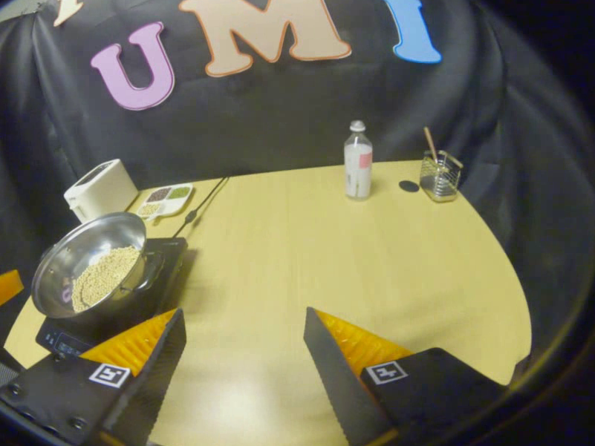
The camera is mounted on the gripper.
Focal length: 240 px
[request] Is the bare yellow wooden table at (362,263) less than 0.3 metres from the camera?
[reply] no
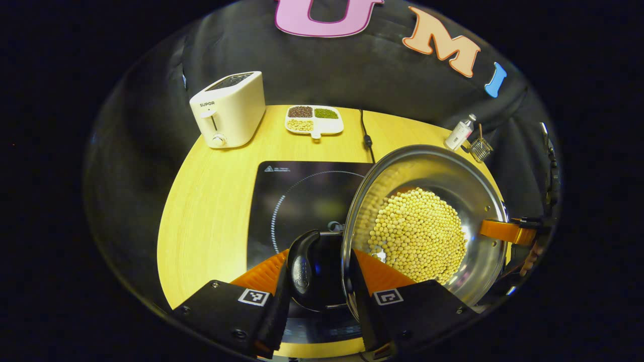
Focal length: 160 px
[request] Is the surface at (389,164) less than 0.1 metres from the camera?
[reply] no
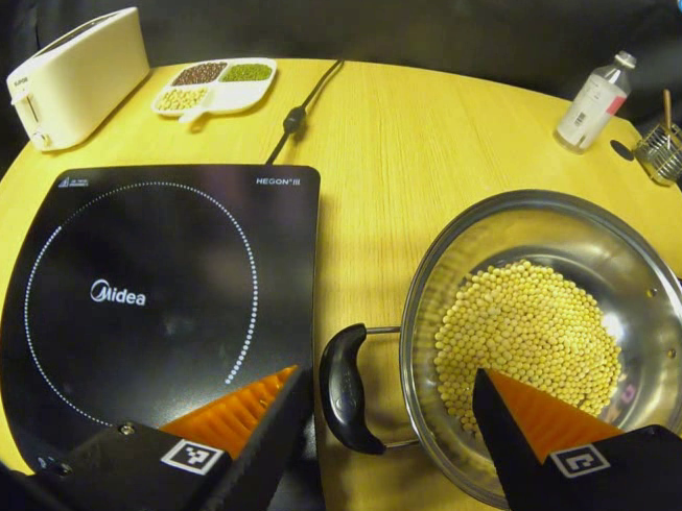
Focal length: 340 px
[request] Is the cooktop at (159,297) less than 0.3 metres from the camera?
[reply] yes
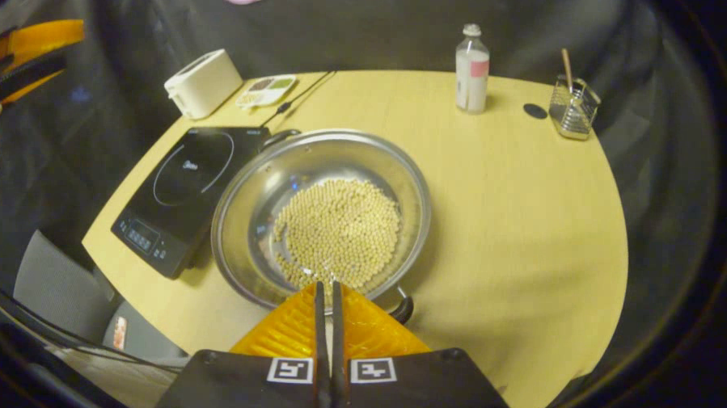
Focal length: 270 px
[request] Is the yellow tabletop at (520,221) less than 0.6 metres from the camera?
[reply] yes
